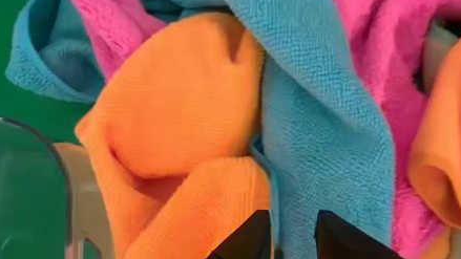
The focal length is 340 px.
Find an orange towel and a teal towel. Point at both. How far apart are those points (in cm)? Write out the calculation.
Orange towel: pixel (170, 121), depth ≈ 16.8 cm
Teal towel: pixel (322, 149), depth ≈ 15.1 cm
Offset across the image ≈ 7.3 cm
Depth offset = 16.8 - 15.1 = 1.7 cm
Total distance = √(offset across the image² + depth offset²) = √(7.3² + 1.7²) = 7.5 cm
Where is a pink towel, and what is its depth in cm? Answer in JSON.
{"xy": [119, 23], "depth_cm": 16.9}
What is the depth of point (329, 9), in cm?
14.6
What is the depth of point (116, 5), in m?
0.174
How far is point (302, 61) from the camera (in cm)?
14.5
